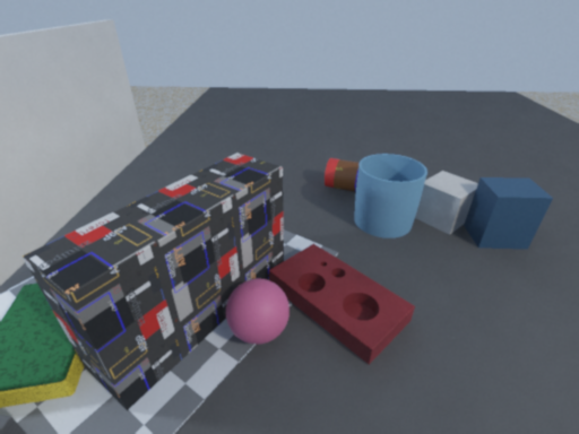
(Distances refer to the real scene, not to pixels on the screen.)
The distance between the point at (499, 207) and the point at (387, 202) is 12.6 centimetres.
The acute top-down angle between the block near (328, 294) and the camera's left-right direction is 47°.
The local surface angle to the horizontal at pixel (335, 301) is 0°.
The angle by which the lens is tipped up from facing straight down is 56°.
